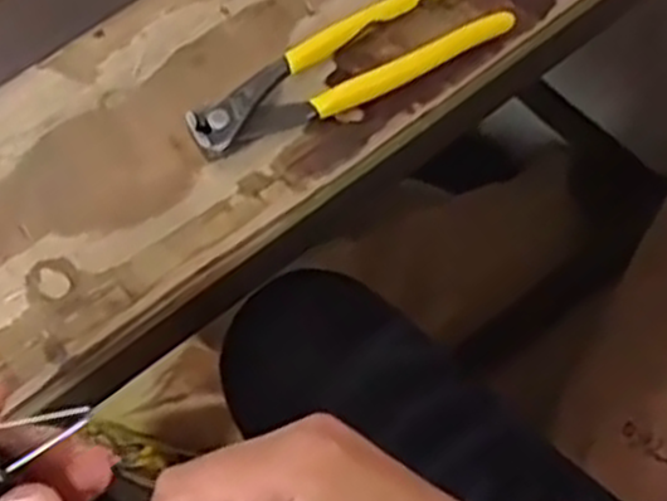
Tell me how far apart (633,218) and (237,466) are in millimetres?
889

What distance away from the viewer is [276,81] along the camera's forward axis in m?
0.485

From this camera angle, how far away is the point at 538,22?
0.508 meters

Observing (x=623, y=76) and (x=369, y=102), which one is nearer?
(x=369, y=102)

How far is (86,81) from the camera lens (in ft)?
1.661

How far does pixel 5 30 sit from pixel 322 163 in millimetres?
185

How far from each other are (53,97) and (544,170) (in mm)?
754

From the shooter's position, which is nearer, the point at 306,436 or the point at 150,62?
the point at 306,436

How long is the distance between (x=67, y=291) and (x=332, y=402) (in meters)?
0.143

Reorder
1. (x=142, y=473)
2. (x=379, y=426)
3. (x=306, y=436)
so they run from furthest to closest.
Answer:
(x=142, y=473) → (x=379, y=426) → (x=306, y=436)

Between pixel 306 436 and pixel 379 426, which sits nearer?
pixel 306 436

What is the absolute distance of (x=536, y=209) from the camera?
116.8 cm

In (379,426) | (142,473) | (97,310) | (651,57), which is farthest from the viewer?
(142,473)

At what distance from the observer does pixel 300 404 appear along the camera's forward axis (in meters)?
0.495

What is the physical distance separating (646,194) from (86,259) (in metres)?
0.800

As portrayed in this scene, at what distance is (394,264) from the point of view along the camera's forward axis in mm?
1223

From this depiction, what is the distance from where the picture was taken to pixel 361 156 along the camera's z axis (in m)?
0.482

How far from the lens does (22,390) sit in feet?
1.398

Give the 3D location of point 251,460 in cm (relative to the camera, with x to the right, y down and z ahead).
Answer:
(-2.7, 6.8, 31.6)

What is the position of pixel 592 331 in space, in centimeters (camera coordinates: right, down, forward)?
(23.1, 7.4, 91.9)

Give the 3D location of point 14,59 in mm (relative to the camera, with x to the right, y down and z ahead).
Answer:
(-169, -101, 512)

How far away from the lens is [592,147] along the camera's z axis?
1123 mm

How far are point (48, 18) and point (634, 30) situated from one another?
60.1 centimetres
